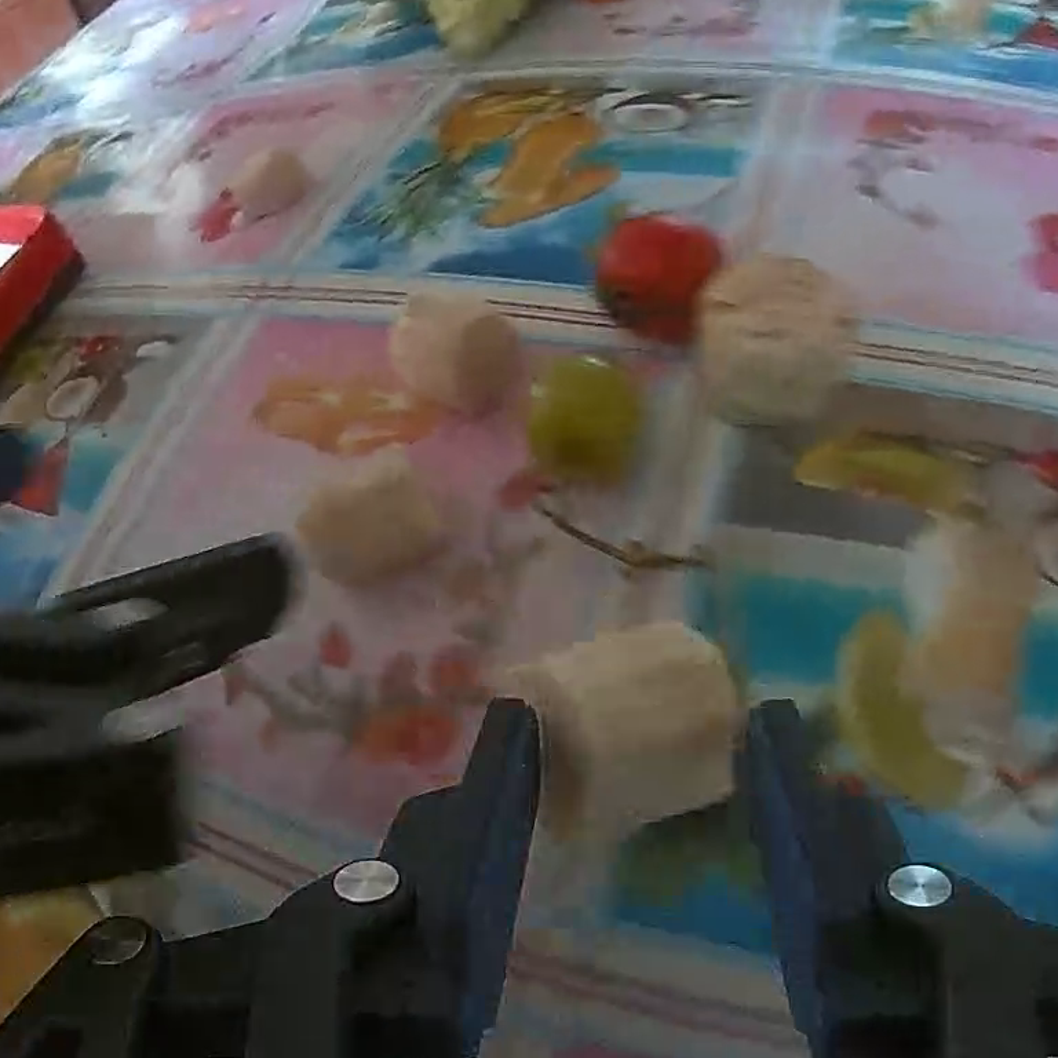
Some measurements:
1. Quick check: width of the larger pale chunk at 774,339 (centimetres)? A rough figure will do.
3
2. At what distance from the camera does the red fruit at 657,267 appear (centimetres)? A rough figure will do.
19
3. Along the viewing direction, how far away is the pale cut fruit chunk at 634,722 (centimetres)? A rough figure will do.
12
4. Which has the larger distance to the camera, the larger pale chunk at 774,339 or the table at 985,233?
table
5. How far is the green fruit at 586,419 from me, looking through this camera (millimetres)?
169
